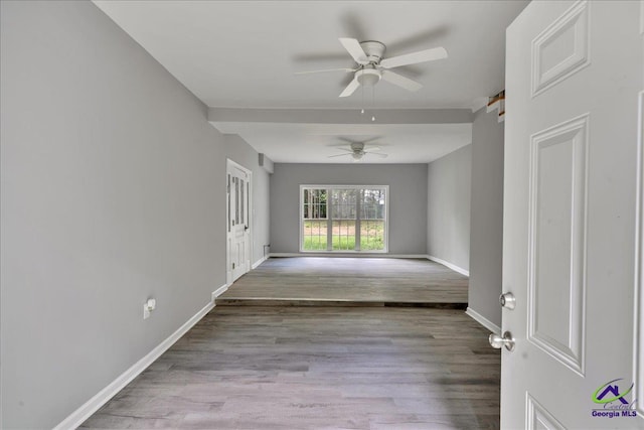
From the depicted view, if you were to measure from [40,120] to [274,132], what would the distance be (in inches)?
123

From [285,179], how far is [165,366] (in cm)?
606

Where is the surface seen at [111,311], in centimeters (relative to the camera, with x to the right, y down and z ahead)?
(-142, 65, 212)

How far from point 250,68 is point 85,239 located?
6.21 feet

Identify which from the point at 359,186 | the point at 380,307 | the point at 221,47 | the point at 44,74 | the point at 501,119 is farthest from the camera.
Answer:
the point at 359,186

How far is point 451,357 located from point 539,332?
204cm

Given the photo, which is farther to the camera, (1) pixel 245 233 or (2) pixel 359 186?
(2) pixel 359 186

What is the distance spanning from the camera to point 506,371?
1139 millimetres

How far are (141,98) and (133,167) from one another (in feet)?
1.88

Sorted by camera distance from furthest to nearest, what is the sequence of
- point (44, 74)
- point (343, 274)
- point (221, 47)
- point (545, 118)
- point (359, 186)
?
point (359, 186) → point (343, 274) → point (221, 47) → point (44, 74) → point (545, 118)

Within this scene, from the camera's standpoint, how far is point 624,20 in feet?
2.22

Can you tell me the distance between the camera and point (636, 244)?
2.16 feet

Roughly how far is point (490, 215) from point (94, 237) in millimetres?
3554

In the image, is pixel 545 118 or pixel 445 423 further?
pixel 445 423

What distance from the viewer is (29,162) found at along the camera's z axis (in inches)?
60.2

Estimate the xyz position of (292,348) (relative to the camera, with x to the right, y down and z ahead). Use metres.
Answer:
(-0.27, 1.21, 2.87)

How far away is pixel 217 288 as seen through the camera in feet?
14.1

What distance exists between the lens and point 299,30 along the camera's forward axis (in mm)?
2250

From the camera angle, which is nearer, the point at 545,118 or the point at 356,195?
the point at 545,118

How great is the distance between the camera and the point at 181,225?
10.5ft

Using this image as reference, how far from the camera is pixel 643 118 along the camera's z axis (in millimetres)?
646

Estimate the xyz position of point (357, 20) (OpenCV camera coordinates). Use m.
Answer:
(0.24, -1.30, 2.12)

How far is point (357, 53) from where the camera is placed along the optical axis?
2213 mm
